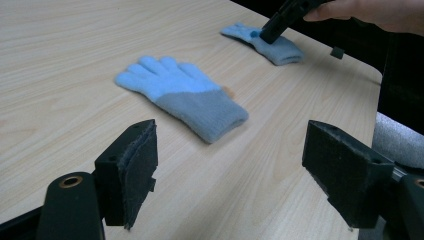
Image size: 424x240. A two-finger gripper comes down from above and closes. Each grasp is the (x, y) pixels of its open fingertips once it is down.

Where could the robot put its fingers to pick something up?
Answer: [[151, 112], [209, 75]]

